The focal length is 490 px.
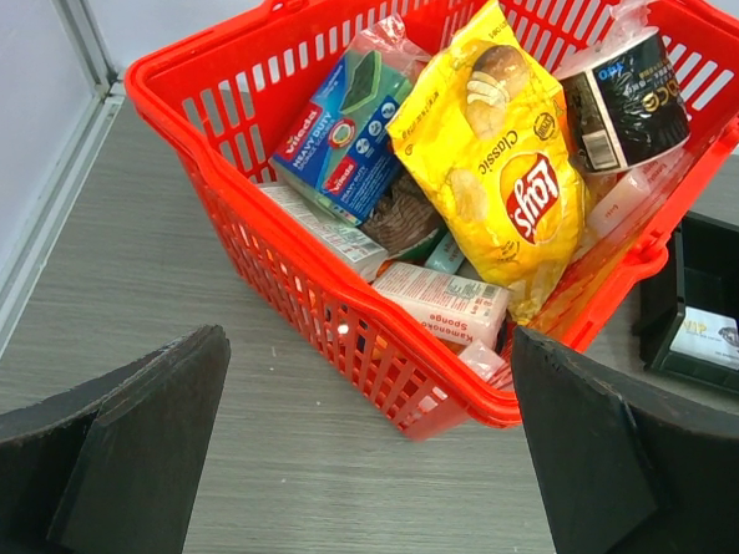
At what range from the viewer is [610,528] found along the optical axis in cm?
8.8

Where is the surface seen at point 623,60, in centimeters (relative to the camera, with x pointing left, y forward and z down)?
(-21.8, 41.4, -18.6)

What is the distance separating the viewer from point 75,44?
615 millimetres

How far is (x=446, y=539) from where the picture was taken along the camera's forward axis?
40.0 cm

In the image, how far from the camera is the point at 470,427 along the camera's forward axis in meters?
0.451

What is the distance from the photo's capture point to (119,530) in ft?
0.285

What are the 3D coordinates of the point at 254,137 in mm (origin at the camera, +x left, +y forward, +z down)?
(97, 417, -118)

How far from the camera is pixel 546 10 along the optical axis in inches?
20.03

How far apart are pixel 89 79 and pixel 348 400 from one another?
21.74 inches

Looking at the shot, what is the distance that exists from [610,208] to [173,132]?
0.383m

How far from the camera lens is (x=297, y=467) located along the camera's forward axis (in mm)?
418

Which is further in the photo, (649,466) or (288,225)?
(288,225)

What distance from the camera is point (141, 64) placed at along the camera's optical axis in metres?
0.306

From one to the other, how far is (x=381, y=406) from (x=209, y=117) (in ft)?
0.881

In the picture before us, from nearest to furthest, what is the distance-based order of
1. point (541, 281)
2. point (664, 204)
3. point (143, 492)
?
point (143, 492) → point (664, 204) → point (541, 281)

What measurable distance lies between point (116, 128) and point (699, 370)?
2.288 feet

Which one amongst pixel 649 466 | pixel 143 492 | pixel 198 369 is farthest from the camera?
pixel 198 369

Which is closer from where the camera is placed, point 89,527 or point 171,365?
point 89,527

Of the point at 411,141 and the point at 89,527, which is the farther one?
the point at 411,141

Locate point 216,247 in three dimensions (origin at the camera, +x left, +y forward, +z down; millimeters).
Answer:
(163, 523, -32)

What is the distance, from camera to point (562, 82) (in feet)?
1.457

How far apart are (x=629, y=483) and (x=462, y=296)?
326mm

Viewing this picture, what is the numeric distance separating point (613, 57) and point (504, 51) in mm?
102
